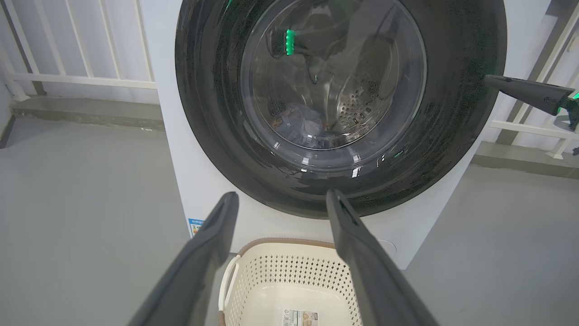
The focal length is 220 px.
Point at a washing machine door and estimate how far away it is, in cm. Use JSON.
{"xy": [452, 112], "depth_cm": 31.0}
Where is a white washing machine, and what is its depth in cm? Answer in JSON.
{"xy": [204, 190], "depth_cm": 46.9}
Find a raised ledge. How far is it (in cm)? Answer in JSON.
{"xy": [86, 111], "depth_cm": 114.5}
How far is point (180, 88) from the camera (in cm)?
32.7
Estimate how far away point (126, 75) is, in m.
1.095
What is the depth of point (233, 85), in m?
0.352
